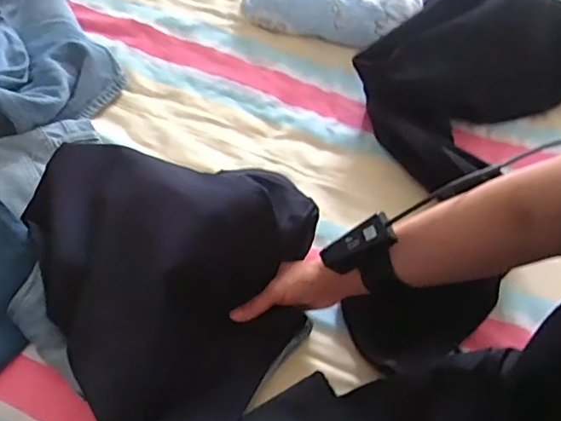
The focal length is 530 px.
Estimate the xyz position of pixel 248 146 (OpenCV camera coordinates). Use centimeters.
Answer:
(-4.9, -9.4, 79.9)

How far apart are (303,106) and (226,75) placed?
135mm

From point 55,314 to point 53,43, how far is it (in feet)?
1.593

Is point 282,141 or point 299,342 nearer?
point 299,342

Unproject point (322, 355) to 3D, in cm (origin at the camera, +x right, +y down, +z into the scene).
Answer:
(4.7, 16.4, 59.8)

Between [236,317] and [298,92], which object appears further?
[298,92]

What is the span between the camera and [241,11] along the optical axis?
0.963 m

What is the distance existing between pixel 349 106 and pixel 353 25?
15.5 centimetres

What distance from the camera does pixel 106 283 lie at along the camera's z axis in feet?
1.757

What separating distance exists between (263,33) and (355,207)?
0.383 m

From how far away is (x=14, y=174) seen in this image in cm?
68.9

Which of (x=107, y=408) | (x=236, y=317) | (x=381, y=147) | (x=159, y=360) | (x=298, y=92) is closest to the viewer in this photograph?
(x=107, y=408)

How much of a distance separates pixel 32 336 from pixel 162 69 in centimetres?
49.8

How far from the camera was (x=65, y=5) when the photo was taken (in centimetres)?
89.2

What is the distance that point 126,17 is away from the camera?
0.943m

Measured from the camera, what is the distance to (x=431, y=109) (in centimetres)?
78.0

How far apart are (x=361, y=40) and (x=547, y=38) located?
273 millimetres

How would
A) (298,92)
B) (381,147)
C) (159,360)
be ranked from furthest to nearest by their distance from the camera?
(298,92), (381,147), (159,360)

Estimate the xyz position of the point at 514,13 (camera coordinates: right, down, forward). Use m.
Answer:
(0.328, -0.277, 0.807)

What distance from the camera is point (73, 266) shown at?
551 mm

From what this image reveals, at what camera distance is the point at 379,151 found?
0.799 m

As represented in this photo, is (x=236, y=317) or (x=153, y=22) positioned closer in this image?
(x=236, y=317)

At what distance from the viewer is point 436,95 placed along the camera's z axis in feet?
2.561
